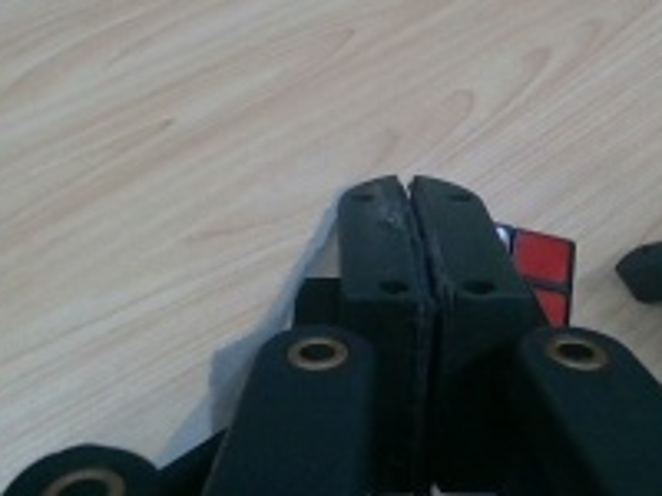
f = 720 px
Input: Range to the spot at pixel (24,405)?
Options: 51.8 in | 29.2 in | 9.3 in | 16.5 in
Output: 9.3 in
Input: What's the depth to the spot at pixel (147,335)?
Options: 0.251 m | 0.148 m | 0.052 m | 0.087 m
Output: 0.251 m
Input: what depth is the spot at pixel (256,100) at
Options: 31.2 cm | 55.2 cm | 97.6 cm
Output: 31.2 cm
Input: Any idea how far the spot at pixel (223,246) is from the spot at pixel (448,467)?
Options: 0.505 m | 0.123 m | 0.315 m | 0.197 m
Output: 0.197 m
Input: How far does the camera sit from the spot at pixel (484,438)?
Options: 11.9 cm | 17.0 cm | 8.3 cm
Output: 8.3 cm
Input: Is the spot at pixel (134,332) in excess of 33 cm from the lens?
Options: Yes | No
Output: No
